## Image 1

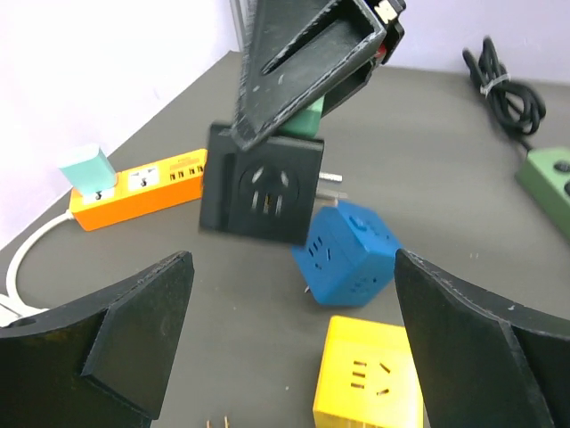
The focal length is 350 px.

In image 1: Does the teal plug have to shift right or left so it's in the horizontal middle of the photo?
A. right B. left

A. right

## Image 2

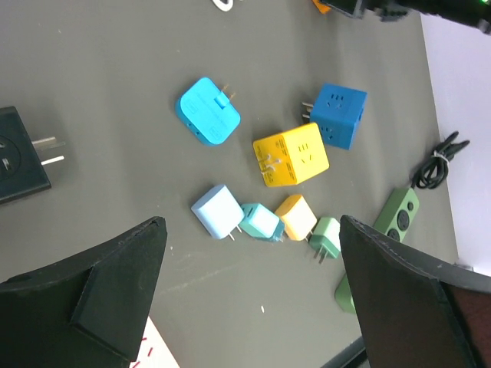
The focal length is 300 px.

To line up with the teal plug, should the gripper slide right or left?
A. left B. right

B. right

